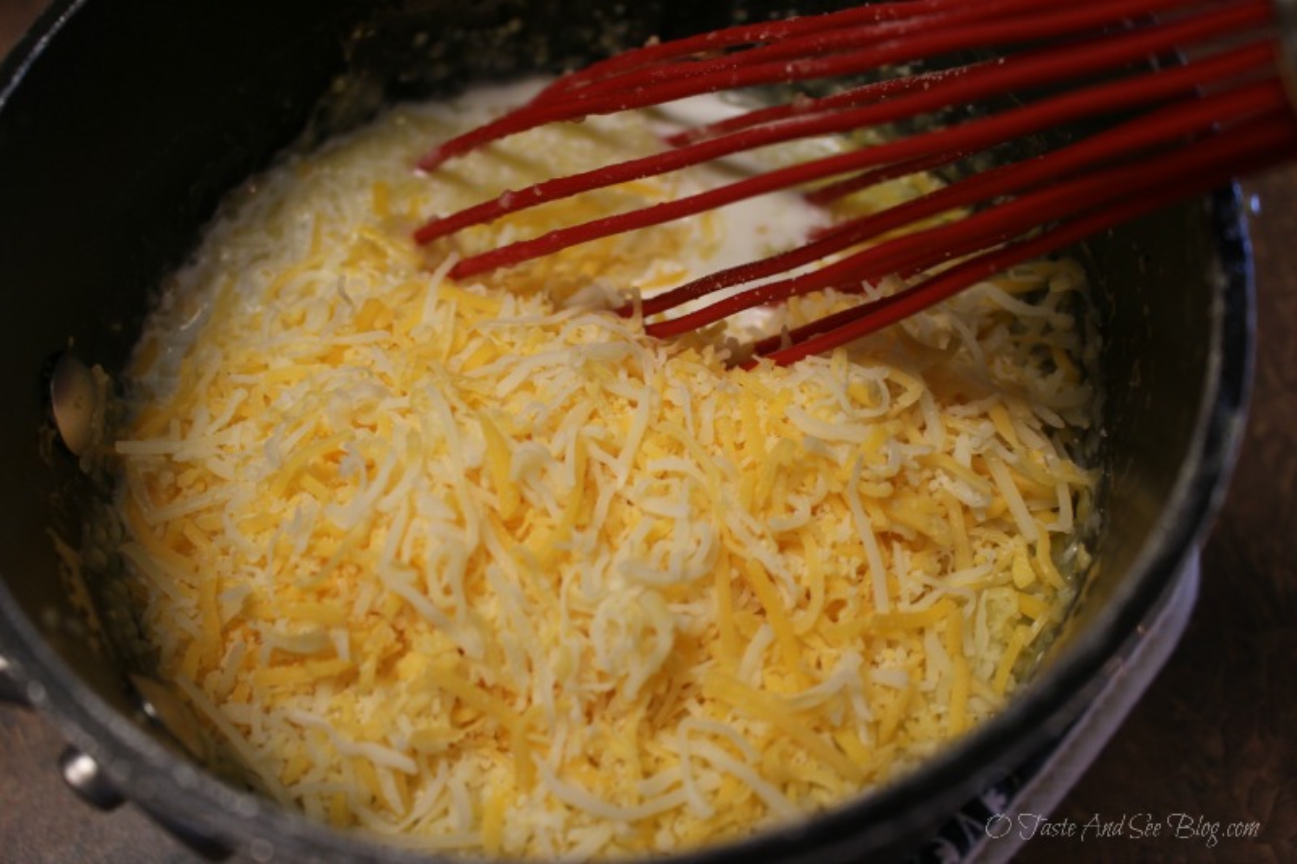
**Question:** Estimate the distance from the camera to the food inside pot at (x=577, y=511).
**Answer:** Somewhere near 27.6 centimetres.

**Question:** Estimate the distance from the camera to point (x=548, y=417).
**Answer:** 28.4 centimetres from the camera.

**Question:** Find the distance between the food inside pot at (x=577, y=511) and point (x=941, y=534).
**Answer:** Roughly 6.4 centimetres in a straight line.

**Question:** Estimate the camera's range to point (x=941, y=534).
**Answer:** The depth is 28.4 centimetres.

**Question:** Give the depth of point (x=12, y=436) relative to the camera.
**Answer:** I'd estimate 28.2 centimetres.

**Question:** Compute the depth of point (x=1291, y=584) in camera coordinates.
**Answer:** Approximately 34.9 centimetres.

**Question:** Based on this photo, what's the distance between point (x=12, y=436) and point (x=548, y=417)?
**Answer:** It's about 9.4 centimetres.

